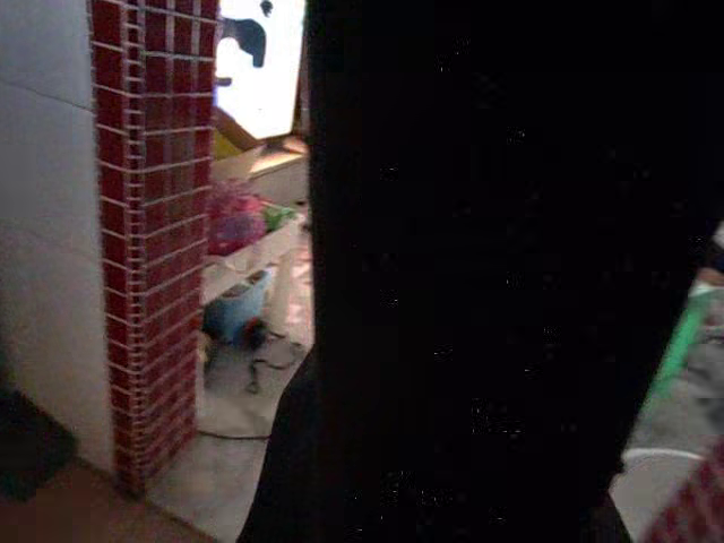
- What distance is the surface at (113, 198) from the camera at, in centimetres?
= 60.5
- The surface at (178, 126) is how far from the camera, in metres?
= 0.624
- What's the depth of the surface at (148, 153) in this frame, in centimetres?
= 59.1
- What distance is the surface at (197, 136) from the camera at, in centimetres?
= 67.0
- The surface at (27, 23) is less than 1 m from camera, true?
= yes
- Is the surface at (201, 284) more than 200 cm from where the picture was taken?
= no
